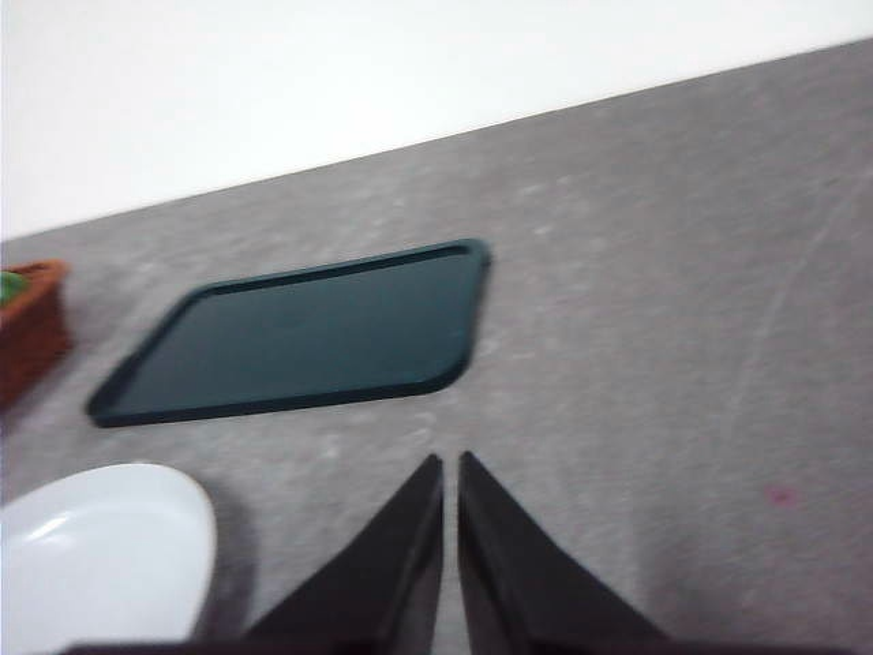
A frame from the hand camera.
The gripper's remaining advance to be level with the black tray located at (307, 335) is 28.4 centimeters.
The off-center distance of the pale grey plate located at (96, 573) from the gripper centerline is 16.5 centimeters left.
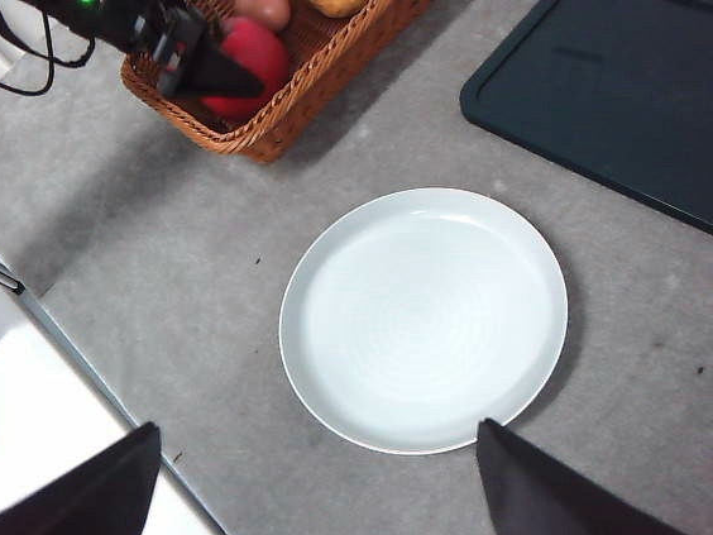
The gripper's remaining advance to be level with the tomato located at (247, 57) is 38.4 centimeters.
The off-center distance of the tomato located at (247, 57) from the gripper centerline is 5.6 centimeters left.
